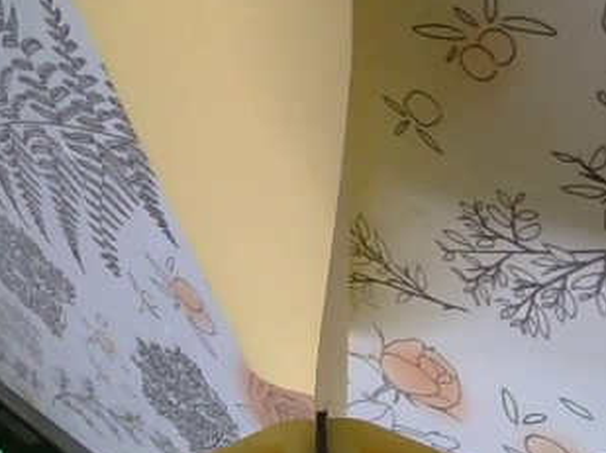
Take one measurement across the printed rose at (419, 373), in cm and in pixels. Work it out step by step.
Physical span ≈ 1.6 cm
Edge pixels: (390, 344), (453, 407)
Span in pixels = √((453 − 390)² + (407 − 344)²) = 89 px
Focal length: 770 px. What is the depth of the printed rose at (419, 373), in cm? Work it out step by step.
Depth = focal length × physical span ÷ span in pixels = 770 × 1.6 ÷ 89 = 13.8 cm
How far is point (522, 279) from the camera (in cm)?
11.1
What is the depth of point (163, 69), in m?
0.142
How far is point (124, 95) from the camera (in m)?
0.157
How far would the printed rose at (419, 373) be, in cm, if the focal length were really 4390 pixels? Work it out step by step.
Depth = focal length × physical span ÷ span in pixels = 4390 × 1.6 ÷ 89 = 78.9 cm
